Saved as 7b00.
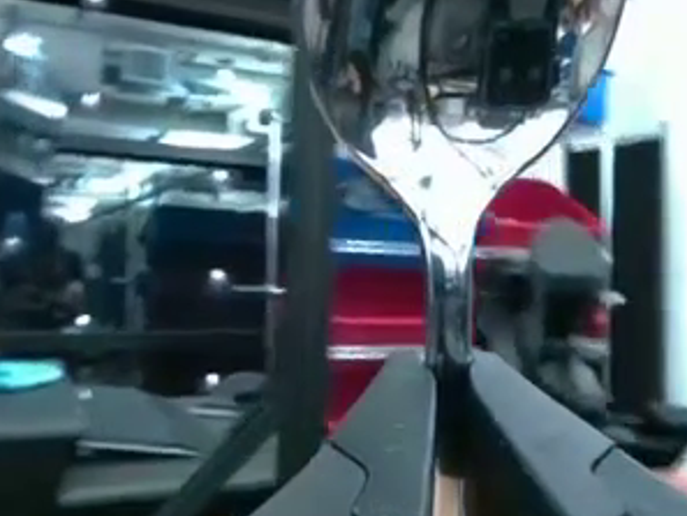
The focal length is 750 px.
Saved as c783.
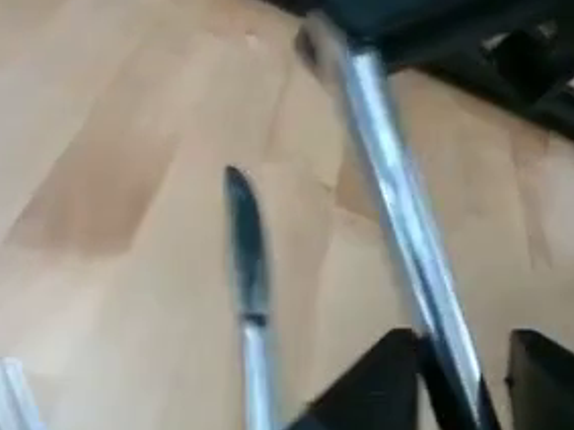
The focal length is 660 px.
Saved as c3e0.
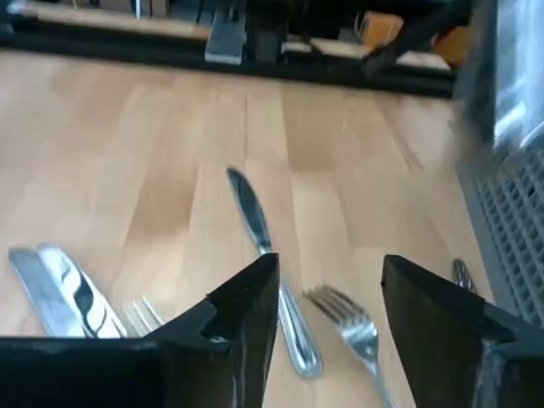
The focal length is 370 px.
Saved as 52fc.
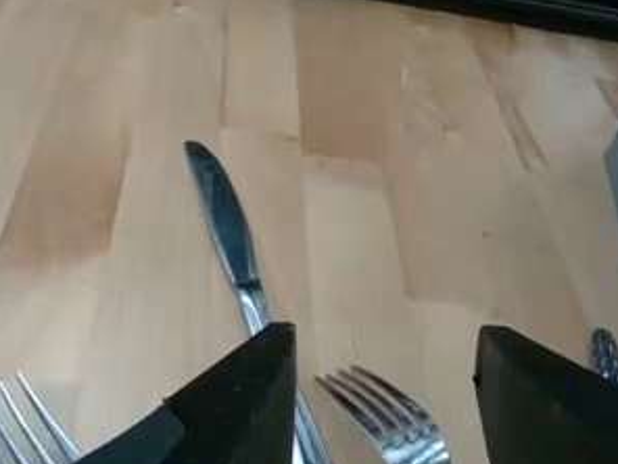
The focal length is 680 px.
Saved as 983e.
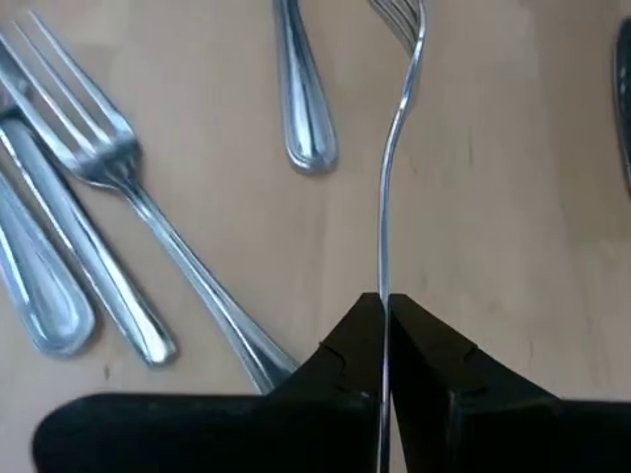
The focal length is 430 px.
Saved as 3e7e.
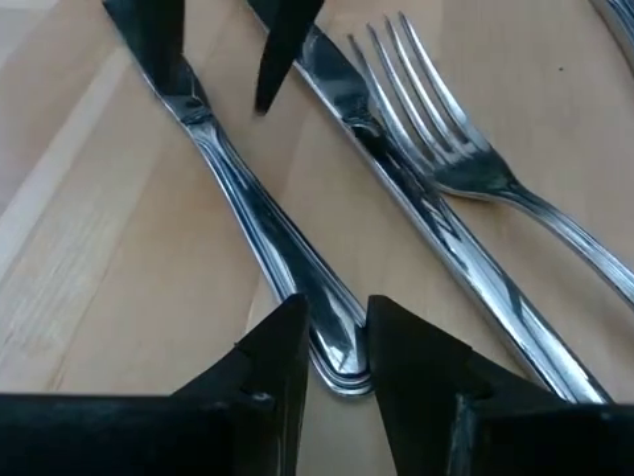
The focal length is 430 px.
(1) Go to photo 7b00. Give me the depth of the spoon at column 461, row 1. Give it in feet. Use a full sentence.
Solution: The z-distance from the camera to the spoon at column 461, row 1 is 0.3 ft.
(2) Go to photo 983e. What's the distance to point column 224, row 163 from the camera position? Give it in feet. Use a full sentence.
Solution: The z-distance from the camera to point column 224, row 163 is 0.5 ft.
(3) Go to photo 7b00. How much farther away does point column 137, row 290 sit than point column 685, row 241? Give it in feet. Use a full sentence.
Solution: Taking point column 685, row 241 as the reference, point column 137, row 290 is farther away by 2.4 ft.
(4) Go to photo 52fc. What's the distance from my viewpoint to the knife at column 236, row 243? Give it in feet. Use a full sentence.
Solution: From where the picture was taken, the knife at column 236, row 243 is about 1.0 ft away.
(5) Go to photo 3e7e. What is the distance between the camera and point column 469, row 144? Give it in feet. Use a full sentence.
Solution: From where the picture was taken, point column 469, row 144 is about 0.5 ft away.
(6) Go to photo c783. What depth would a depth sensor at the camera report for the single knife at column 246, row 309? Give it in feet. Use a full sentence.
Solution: The photo places the single knife at column 246, row 309 at a depth of 1.0 ft.
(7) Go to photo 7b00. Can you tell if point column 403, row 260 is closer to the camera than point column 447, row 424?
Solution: nope
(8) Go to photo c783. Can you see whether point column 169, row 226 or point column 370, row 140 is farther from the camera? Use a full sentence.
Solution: As for point column 169, row 226 and point column 370, row 140, the farther away is point column 169, row 226.
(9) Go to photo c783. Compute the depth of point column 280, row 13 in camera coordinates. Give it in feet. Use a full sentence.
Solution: Point column 280, row 13 appears at a camera distance of 1.7 ft.
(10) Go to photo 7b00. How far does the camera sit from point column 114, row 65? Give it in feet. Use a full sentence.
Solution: In camera coordinates, point column 114, row 65 has a depth of 11.4 ft.
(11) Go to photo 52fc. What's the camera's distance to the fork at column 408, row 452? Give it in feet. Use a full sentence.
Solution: The fork at column 408, row 452 has a depth from the camera of 0.8 ft.
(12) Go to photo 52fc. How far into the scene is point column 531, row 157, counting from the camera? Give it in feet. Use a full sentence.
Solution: Point column 531, row 157 lies at roughly 1.4 ft from the camera.
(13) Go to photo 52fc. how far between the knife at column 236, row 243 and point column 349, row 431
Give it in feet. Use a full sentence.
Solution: A string stretched from the knife at column 236, row 243 to point column 349, row 431 would measure 0.3 ft.
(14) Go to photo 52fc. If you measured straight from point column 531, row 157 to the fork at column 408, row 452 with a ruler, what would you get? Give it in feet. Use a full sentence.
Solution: The straight-line distance between point column 531, row 157 and the fork at column 408, row 452 is 0.8 ft.
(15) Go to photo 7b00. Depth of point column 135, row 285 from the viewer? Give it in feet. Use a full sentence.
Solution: Point column 135, row 285 lies at roughly 11.3 ft from the camera.
